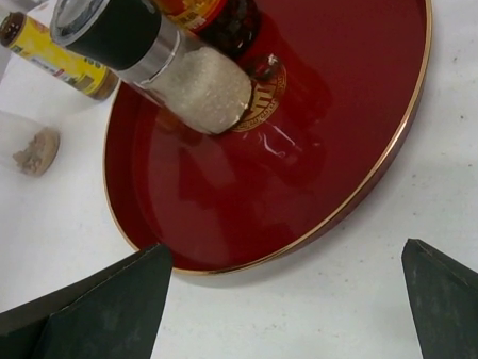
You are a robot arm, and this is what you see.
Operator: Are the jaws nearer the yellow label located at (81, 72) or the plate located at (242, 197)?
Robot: plate
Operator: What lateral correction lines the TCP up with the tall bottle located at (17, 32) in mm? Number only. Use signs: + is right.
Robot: -253
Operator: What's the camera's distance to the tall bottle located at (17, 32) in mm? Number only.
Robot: 380
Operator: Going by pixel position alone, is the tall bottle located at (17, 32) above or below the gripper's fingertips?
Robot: above
